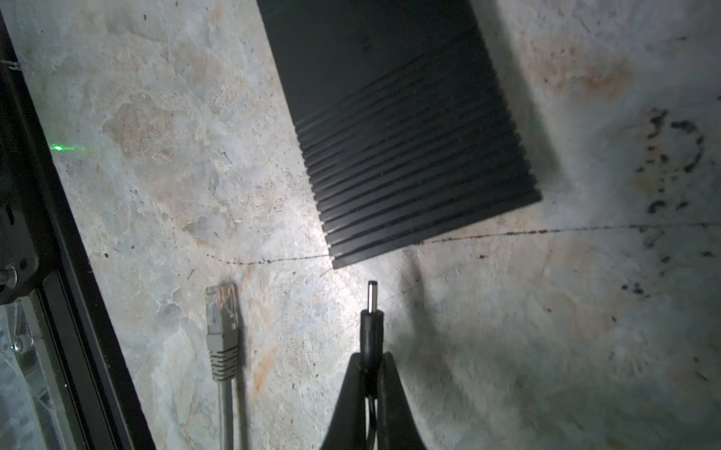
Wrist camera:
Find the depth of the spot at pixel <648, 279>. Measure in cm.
About 8.3 cm
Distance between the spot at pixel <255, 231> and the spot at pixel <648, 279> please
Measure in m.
About 0.157 m
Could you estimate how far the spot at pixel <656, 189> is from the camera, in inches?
About 3.2 in
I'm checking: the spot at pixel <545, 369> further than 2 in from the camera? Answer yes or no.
Yes
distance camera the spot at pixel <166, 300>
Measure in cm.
About 15.0 cm
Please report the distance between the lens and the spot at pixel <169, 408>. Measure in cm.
About 15.2 cm
